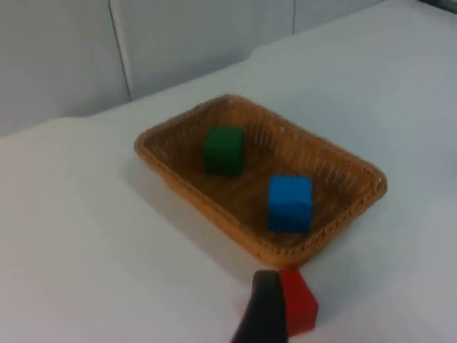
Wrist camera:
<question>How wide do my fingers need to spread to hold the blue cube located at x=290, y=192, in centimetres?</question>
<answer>about 4.9 cm</answer>
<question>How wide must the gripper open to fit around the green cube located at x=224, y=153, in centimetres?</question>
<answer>about 5.1 cm</answer>
